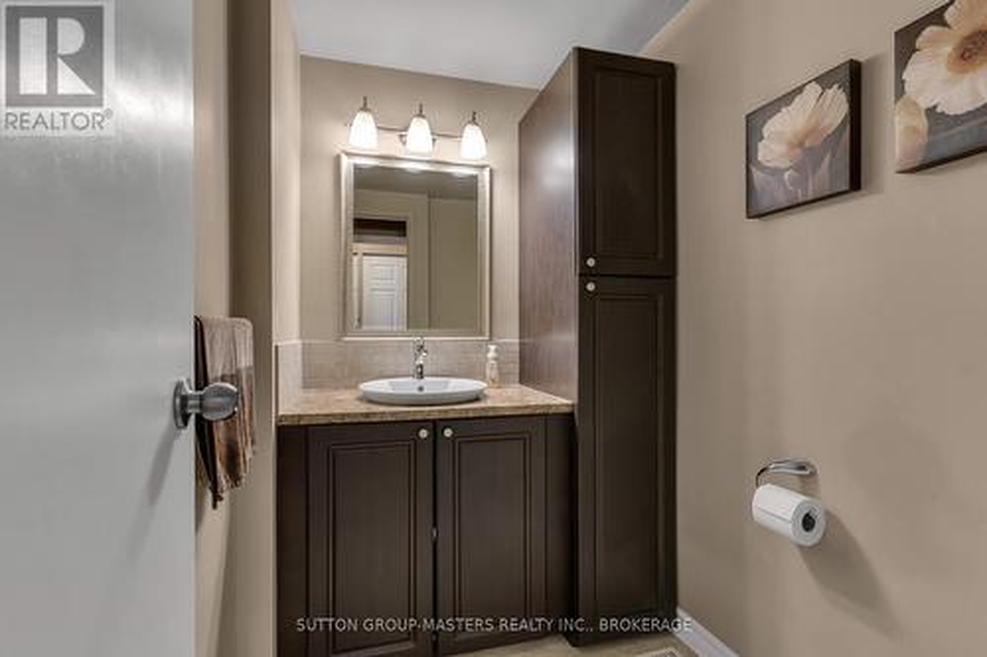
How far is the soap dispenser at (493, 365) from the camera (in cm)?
232.6
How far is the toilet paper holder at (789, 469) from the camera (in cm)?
137.6
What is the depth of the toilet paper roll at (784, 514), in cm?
128.7
